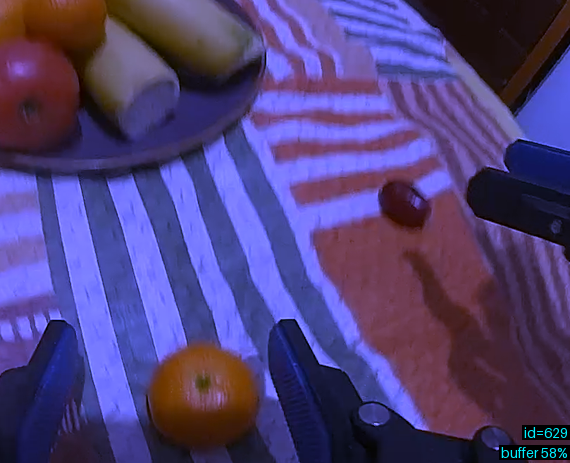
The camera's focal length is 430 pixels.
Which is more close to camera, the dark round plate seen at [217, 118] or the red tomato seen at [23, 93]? red tomato
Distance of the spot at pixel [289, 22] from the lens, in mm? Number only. 282
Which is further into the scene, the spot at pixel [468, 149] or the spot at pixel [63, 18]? spot at pixel [468, 149]
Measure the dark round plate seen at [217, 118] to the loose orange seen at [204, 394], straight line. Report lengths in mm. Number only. 129
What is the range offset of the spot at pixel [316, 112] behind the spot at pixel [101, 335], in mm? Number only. 103
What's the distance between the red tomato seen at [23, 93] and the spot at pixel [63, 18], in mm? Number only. 39
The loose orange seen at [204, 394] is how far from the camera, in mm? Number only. 118
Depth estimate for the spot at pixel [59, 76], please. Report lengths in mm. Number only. 144
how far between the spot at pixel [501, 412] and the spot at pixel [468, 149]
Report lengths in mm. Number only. 176
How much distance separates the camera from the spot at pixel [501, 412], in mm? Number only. 173
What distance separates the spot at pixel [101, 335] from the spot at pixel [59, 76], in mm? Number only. 101
